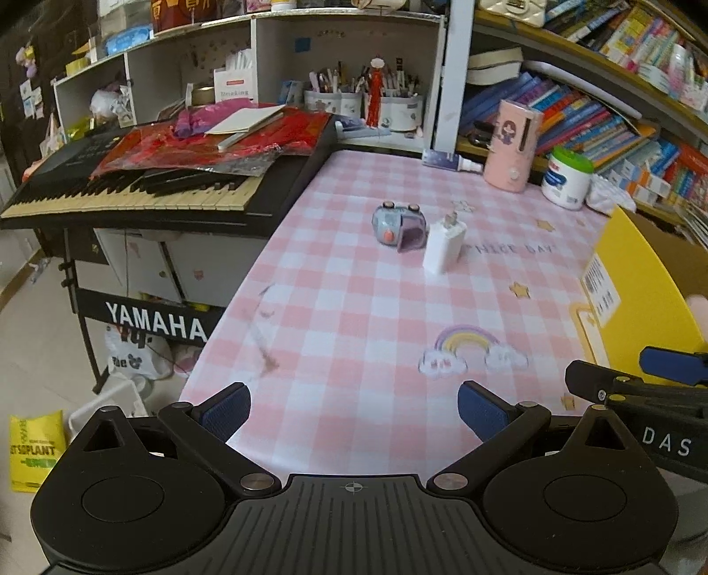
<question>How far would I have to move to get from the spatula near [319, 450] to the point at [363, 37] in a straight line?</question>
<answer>I can't tell, because I don't see any spatula.</answer>
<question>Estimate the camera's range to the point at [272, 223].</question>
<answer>16.5 inches</answer>
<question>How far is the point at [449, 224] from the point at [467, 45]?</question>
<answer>15.6 inches</answer>
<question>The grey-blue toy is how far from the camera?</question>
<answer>13.9 inches</answer>
